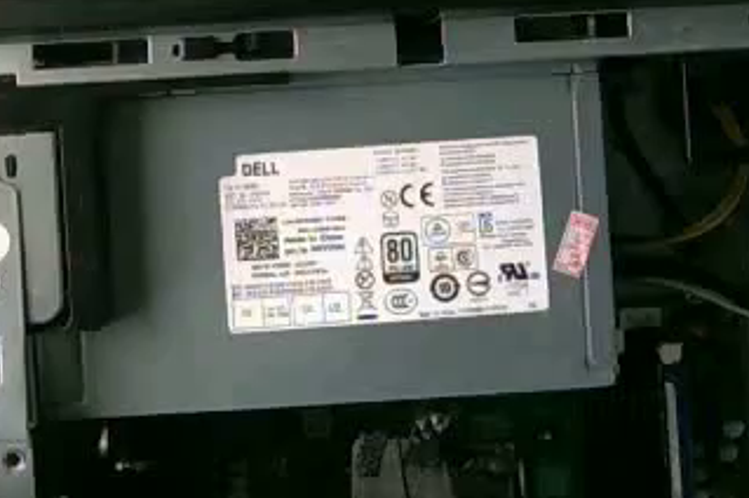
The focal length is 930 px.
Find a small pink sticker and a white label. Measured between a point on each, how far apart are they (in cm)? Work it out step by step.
Small pink sticker: pixel (583, 229), depth: about 22.5 cm
White label: pixel (379, 231), depth: about 22.4 cm
Difference across the image: about 4.9 cm
Depth difference = 22.5 - 22.4 = 0.1 cm
Total distance = sqrt(difference across the image^2 + depth difference^2) = sqrt(4.9^2 + 0.1^2) = 4.9 cm
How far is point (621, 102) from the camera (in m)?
0.380
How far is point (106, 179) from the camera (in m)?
0.222
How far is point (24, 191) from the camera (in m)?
0.210
